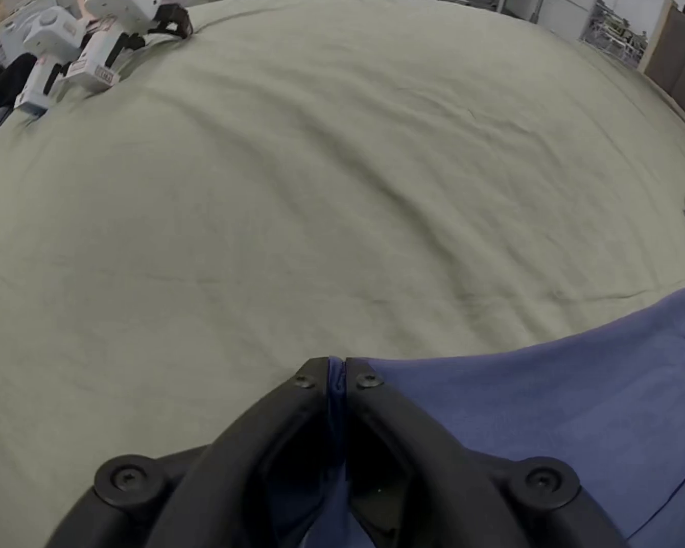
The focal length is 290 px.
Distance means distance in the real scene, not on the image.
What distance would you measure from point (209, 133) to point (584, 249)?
0.994 ft

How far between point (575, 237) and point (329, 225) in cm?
17.5

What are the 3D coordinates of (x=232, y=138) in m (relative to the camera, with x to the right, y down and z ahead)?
(-0.086, -0.104, 0.197)

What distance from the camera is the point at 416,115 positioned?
0.21 meters

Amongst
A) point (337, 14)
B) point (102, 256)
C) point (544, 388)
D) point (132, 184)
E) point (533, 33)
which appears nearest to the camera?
point (544, 388)

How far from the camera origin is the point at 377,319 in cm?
14.0

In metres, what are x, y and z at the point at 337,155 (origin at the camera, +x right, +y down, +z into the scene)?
(-0.003, -0.082, 0.189)

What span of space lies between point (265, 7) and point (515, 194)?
59.5cm

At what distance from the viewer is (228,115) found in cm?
21.2

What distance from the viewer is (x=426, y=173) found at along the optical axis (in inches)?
7.20

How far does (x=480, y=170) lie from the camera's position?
0.19 m

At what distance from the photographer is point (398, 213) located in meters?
0.17

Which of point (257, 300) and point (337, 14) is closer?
point (257, 300)

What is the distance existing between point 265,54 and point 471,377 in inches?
14.90

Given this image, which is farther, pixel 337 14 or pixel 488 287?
pixel 337 14

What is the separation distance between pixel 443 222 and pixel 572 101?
0.34 metres

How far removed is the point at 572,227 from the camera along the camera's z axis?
6.61 inches

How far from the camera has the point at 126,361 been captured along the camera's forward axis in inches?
4.84

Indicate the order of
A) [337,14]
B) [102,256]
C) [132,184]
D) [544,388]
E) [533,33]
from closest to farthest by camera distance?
1. [544,388]
2. [102,256]
3. [132,184]
4. [337,14]
5. [533,33]

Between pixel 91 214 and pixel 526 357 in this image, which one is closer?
pixel 526 357

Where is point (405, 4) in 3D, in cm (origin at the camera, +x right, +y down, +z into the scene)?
(14.3, -57.1, 42.6)

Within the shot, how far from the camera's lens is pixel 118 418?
0.11m
